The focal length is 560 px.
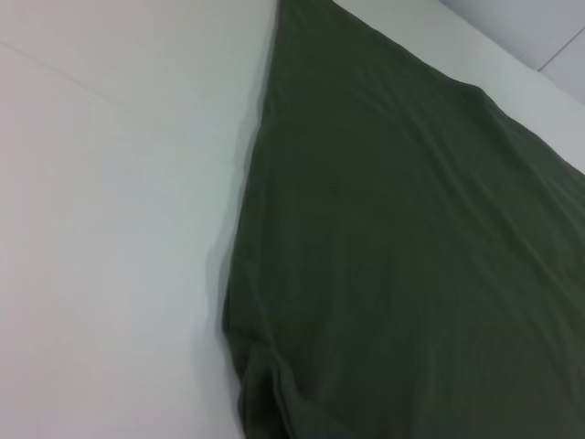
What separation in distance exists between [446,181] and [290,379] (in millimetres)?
256

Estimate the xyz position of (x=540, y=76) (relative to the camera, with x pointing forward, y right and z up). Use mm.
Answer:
(828, 374, 216)

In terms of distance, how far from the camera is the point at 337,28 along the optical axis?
488 millimetres

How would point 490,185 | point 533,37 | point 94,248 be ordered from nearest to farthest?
1. point 94,248
2. point 490,185
3. point 533,37

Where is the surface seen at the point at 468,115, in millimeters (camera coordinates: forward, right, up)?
(534, 173, 102)

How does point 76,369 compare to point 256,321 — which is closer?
point 76,369

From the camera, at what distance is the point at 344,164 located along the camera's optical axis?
35.6 cm

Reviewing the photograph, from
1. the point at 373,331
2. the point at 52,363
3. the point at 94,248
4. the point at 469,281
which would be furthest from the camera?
the point at 469,281

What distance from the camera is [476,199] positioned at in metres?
0.436

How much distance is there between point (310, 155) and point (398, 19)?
1.118 feet

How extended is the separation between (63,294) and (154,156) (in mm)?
90

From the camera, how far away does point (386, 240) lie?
0.329m

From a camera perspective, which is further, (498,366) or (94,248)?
(498,366)

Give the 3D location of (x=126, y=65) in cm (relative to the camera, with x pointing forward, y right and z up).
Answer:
(29.6, -8.4, 8.3)

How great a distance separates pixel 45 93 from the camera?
25.0cm

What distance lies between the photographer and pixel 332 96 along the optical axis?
1.328 feet

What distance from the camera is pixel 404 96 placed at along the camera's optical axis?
1.569 feet

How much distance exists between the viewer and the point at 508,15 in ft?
2.576

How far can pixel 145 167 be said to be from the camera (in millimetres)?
257

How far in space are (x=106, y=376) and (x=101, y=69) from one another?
16.4 centimetres

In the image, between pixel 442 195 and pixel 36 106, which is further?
pixel 442 195

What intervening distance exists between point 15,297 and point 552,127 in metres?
0.671

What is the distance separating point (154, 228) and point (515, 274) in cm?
27.1
